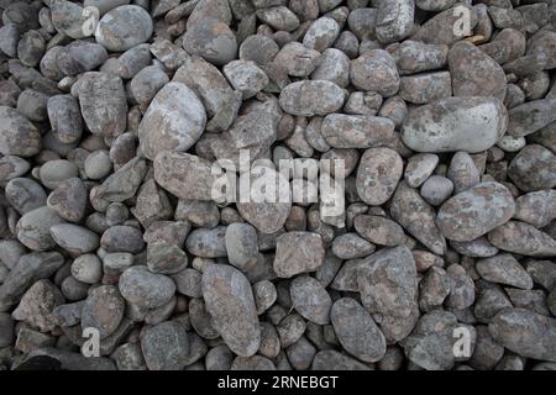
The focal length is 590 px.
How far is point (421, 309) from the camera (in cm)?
132.6
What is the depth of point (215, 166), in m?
1.363
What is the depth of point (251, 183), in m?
1.349
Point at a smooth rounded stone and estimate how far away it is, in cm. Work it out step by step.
Location: (455, 125)
Opposite edges: (402, 132), (507, 119)
Size in pixels = √((507 - 402)² + (132 - 119)²) = 106 px
Real size ≈ 24.5 cm
Depth = focal length × real size / size in pixels = 590 × 24.5 / 106 = 136.4 cm
